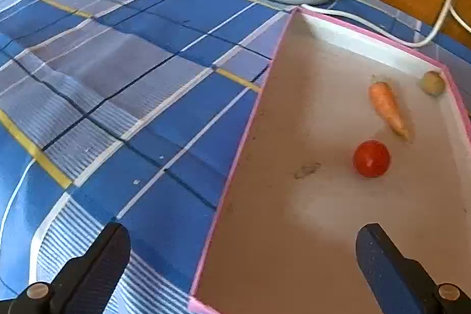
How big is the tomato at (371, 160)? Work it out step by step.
Physical size: about 2.5 cm
Opposite edges: (371, 139), (371, 178)
Size in pixels = 178 - 139 = 39 px
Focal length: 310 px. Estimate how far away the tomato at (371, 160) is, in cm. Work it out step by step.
Distance = focal length * physical size / size in pixels = 310 * 2.5 / 39 = 19.9 cm
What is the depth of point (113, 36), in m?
0.288
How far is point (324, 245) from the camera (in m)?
0.167
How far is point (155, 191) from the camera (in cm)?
17.6
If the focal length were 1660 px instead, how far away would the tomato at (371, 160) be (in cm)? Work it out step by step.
Distance = focal length * physical size / size in pixels = 1660 * 2.5 / 39 = 106.4 cm
